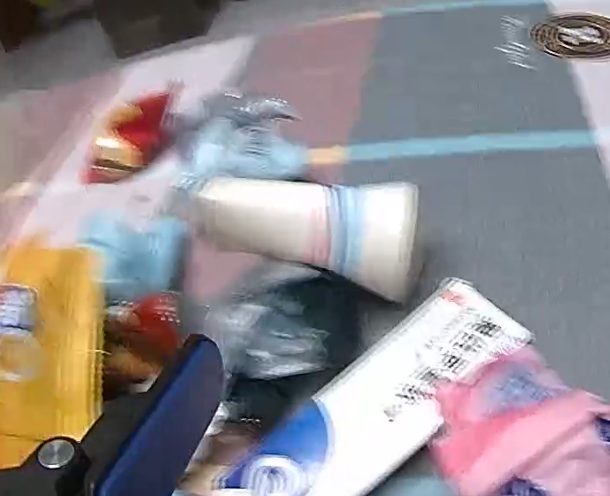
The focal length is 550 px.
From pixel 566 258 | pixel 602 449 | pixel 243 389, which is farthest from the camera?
pixel 566 258

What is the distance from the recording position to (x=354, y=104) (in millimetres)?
375

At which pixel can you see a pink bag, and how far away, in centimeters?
[547, 470], 13.3 centimeters

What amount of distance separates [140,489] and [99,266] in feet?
0.459

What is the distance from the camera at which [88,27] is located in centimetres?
224.7

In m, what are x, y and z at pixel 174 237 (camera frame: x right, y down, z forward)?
(-0.075, -0.005, 0.307)

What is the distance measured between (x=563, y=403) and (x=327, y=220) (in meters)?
0.116

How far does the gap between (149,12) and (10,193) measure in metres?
1.428

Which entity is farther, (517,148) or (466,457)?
(517,148)

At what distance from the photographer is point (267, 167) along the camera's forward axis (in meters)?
0.303

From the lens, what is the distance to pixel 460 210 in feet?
0.919

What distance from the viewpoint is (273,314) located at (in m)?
0.216

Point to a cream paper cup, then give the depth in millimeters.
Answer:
(312, 228), 219 millimeters

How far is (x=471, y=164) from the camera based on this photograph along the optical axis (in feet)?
0.985

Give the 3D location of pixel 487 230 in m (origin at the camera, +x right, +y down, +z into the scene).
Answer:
(0.092, -0.008, 0.265)

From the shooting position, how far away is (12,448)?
0.162 meters

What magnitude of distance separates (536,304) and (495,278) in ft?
0.081

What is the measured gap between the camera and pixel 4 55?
8.052 ft

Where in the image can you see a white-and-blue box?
(357,427)
